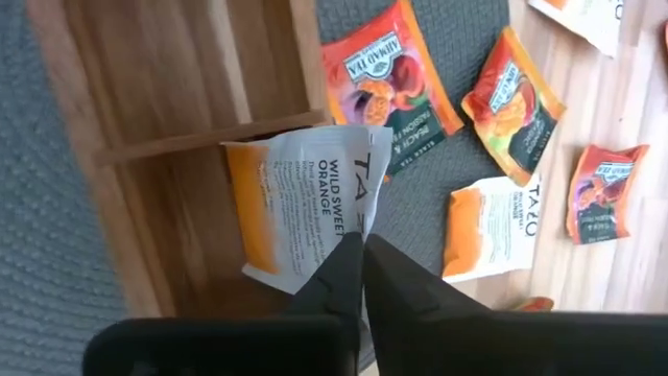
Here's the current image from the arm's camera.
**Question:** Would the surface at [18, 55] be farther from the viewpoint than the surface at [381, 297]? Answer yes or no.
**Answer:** Yes.

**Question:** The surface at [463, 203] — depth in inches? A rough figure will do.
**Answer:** 8 inches.

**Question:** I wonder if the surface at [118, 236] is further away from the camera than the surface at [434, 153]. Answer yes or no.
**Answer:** No.

